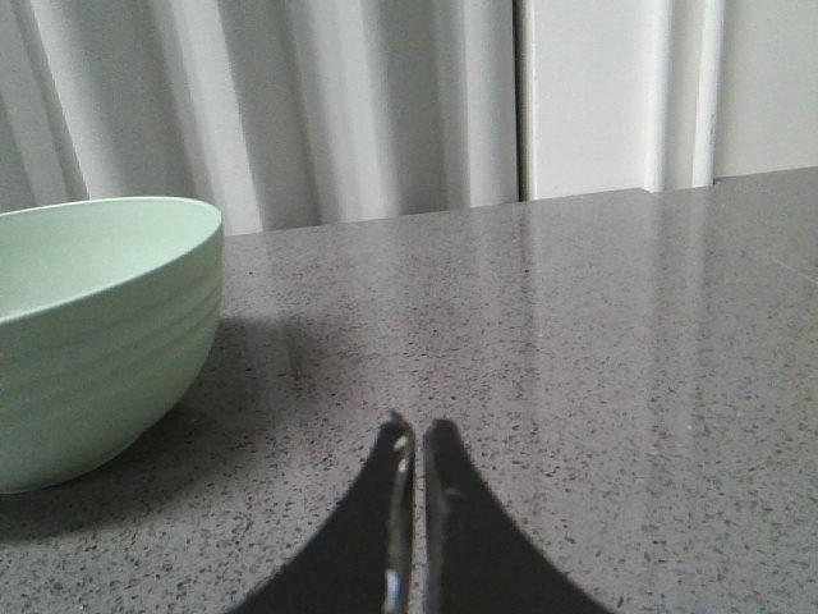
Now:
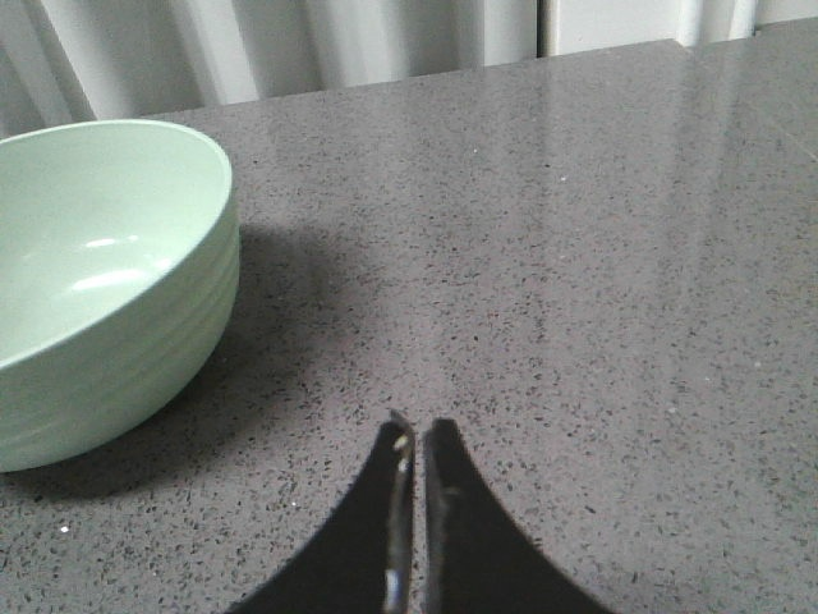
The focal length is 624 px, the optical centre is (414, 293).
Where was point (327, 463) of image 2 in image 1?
[289, 504]
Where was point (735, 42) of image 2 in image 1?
[697, 189]
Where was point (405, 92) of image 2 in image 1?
[397, 225]
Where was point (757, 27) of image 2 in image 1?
[716, 179]
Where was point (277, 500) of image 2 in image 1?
[230, 538]
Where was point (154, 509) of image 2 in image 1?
[93, 548]
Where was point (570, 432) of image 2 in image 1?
[549, 473]
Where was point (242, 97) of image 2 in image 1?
[246, 230]
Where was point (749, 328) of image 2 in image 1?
[729, 385]
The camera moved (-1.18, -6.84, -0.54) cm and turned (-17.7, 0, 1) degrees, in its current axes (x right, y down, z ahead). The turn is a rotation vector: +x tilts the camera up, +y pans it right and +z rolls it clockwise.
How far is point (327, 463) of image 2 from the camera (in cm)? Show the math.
Match in image 1: (289, 504)
Lens distortion: small
With the camera's turn undone = (289, 504) rotated by (17.7, 0, -1) degrees = (297, 306)
Shift in y = 306 - 463 = -157 px
Pixels from centre = 306 - 293 = 13 px
Depth = (focal length × move down - pixels from centre × move ahead) / shift = (624 × (-6.84) - 13 × (-0.54)) / (-157) = (-4268.16 - (-7.02)) / (-157) = -4261.14 / (-157) = 27.1 cm
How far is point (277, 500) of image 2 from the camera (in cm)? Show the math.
Match in image 1: (230, 538)
Lens distortion: small
With the camera's turn undone = (230, 538) rotated by (17.7, 0, -1) degrees = (245, 337)
Shift in y = 337 - 500 = -163 px
Pixels from centre = 337 - 293 = 44 px
Depth = (focal length × move down - pixels from centre × move ahead) / shift = (624 × (-6.84) - 44 × (-0.54)) / (-163) = (-4268.16 - (-23.76)) / (-163) = -4244.4 / (-163) = 26.0 cm
